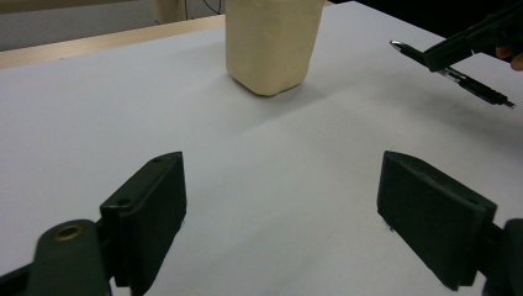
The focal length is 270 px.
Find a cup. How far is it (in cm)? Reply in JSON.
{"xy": [271, 42], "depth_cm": 26.4}
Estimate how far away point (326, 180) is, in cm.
24.3
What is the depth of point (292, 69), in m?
0.306
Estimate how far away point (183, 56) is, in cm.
37.3
